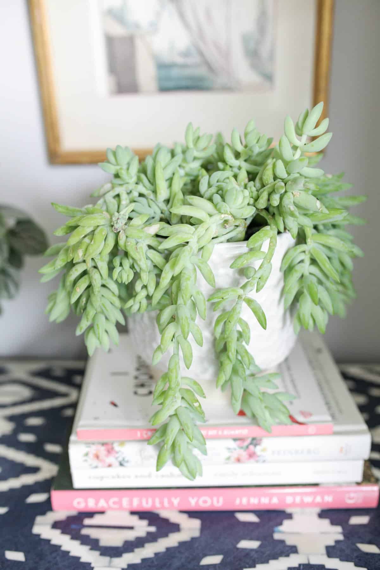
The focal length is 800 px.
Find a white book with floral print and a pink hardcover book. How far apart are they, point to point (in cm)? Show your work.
White book with floral print: pixel (240, 448), depth ≈ 59.3 cm
Pink hardcover book: pixel (136, 387), depth ≈ 65.2 cm
Gap across the image ≈ 8.9 cm
Depth gap = 65.2 - 59.3 = 5.9 cm
Straight-line distance = √(gap across the image² + depth gap²) = √(8.9² + 5.9²) = 10.7 cm
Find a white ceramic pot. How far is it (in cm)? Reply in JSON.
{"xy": [260, 338], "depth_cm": 57.9}
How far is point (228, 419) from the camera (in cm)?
59.9
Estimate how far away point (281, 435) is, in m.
0.592
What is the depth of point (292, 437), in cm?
59.2
